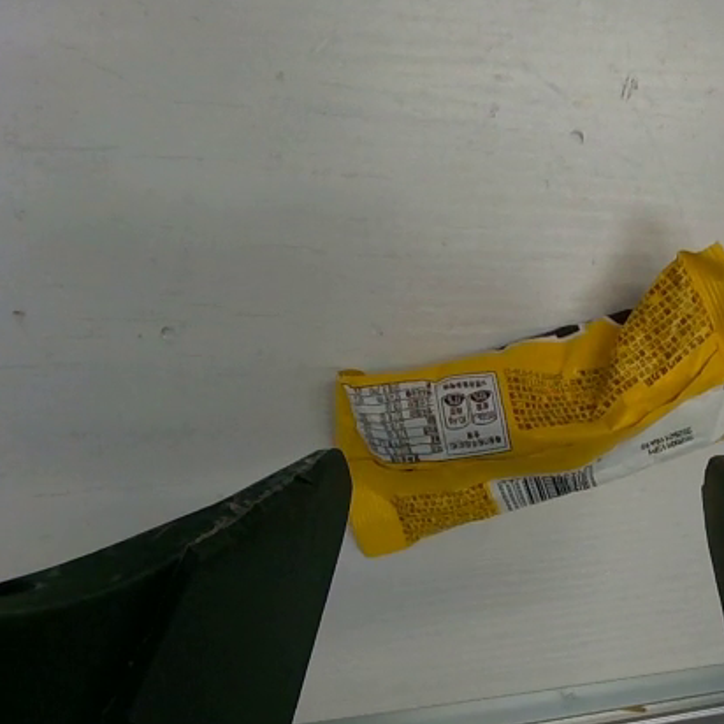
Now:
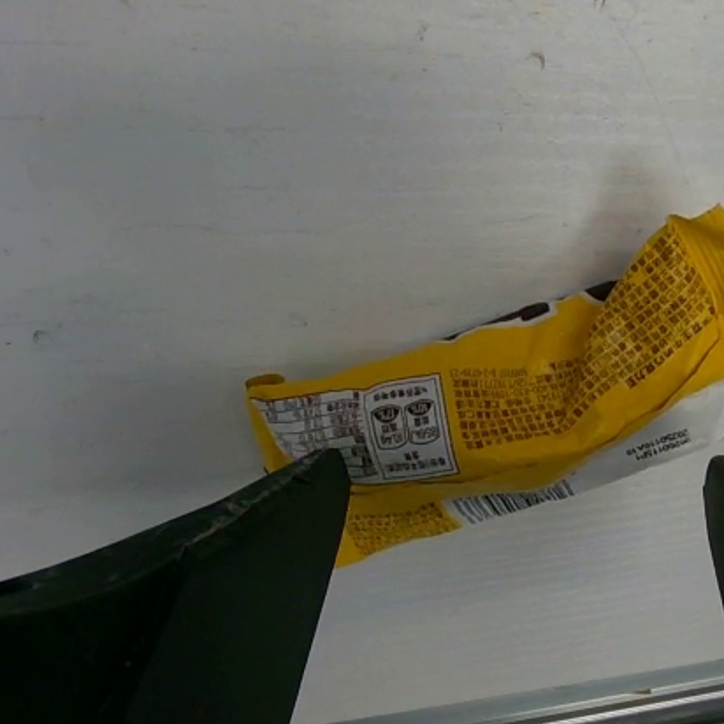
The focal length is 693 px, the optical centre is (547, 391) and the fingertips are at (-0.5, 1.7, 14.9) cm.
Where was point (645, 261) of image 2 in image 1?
[660, 286]
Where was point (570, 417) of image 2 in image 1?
[600, 408]
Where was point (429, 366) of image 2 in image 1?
[487, 366]
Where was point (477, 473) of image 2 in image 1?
[525, 450]
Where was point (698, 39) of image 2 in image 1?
[697, 128]
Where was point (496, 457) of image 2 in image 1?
[542, 437]
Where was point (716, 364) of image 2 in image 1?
[714, 371]
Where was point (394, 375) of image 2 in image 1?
[459, 371]
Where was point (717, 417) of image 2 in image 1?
[715, 418]
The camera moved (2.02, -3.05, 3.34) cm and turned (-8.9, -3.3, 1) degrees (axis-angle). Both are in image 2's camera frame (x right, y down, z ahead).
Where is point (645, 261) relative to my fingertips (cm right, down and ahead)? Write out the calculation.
Match in image 1: (660, 286)
Lens distortion: small
With the camera's turn undone = (660, 286) rotated by (8.9, 3.3, -1) degrees = (704, 168)
Disparity in y = 168 − 261 = -93 px
Pixels from centre = 168 − 391 = -223 px
Depth = (focal length × move down − pixels from centre × move ahead) / disparity = (693 × (-3.05) − (-223) × 3.34) / (-93) = (-2113.65 − (-744.82)) / (-93) = -1368.83 / (-93) = 14.7 cm
Right of the camera = (x − centre x) × depth / focal length = (645 − 547) × 14.7 / 693 = 2.1 cm
Down from the camera = (y − centre y) × depth / focal length = (261 − 391) × 14.7 / 693 = -2.8 cm
Offset = (right, down, depth) − fingertips = (2.1, -2.8, 14.7) − (-0.5, 1.7, 14.9) = (2.6, -4.5, -0.2) cm
Is that point where the fingertips would close? no
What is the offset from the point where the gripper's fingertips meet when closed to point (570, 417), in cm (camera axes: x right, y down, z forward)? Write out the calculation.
Match in image 1: (600, 408)
Lens distortion: small
With the camera's turn undone = (600, 408) rotated by (8.9, 3.3, -1) degrees = (640, 298)
Disparity in y = 298 − 417 = -119 px
Pixels from centre = 298 − 391 = -93 px
Depth = (focal length × move down − pixels from centre × move ahead) / disparity = (693 × (-3.05) − (-93) × 3.34) / (-119) = (-2113.65 − (-310.62)) / (-119) = -1803.03 / (-119) = 15.2 cm
Right of the camera = (x − centre x) × depth / focal length = (570 − 547) × 15.2 / 693 = 0.5 cm
Down from the camera = (y − centre y) × depth / focal length = (417 − 391) × 15.2 / 693 = 0.6 cm
Offset = (right, down, depth) − fingertips = (0.5, 0.6, 15.2) − (-0.5, 1.7, 14.9) = (1.0, -1.1, 0.3) cm
Is that point where the fingertips would close? maybe
